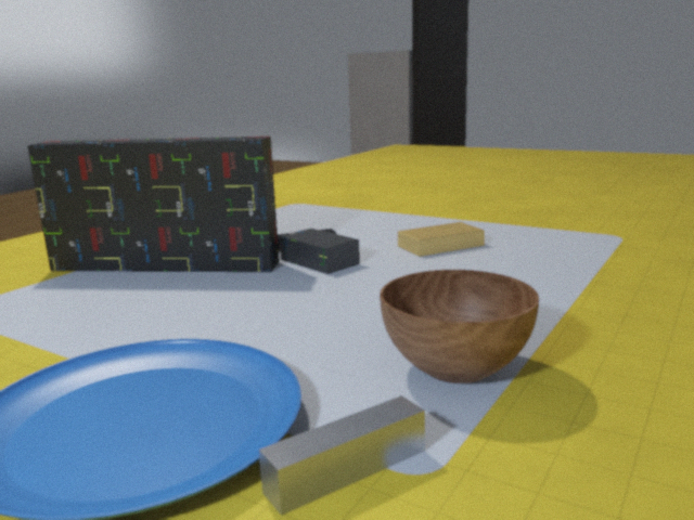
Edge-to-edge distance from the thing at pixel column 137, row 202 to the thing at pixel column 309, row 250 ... 0.005 m
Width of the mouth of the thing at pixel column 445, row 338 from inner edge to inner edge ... 0.083 m
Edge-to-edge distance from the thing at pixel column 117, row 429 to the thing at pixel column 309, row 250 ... 0.168 m
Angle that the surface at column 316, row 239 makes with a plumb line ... 88°
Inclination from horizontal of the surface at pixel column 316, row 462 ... 89°
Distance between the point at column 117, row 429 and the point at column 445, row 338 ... 0.166 m
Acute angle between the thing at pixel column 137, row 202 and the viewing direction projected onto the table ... 82°
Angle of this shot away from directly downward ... 73°
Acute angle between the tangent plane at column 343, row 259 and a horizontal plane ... 90°
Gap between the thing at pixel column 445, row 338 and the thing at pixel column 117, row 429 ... 0.055 m
